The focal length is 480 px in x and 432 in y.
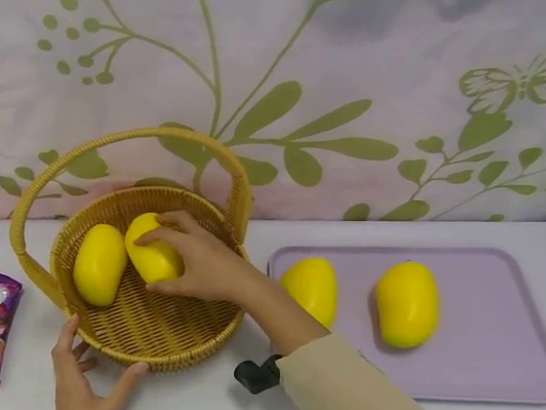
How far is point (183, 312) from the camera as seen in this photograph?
1.887 ft

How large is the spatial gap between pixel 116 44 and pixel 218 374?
0.404 m

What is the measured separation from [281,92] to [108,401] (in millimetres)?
392

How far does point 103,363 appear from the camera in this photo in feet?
1.735

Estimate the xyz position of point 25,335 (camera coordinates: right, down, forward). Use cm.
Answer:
(-30.4, 17.7, 53.9)

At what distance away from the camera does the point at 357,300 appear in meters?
0.610

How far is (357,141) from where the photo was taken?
0.605m

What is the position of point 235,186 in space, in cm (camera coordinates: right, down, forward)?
(-4.0, -2.2, 51.8)

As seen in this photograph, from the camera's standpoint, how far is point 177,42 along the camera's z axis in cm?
47.0

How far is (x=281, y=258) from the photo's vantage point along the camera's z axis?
0.650m

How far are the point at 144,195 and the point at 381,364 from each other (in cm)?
37.6

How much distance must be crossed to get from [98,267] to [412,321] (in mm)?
364

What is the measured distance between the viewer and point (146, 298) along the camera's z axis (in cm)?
58.6

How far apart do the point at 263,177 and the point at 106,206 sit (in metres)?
0.212

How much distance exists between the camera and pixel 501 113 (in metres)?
0.587

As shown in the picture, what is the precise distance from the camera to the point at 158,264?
0.531m

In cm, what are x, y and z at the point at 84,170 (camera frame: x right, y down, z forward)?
(-23.9, -5.0, 59.2)
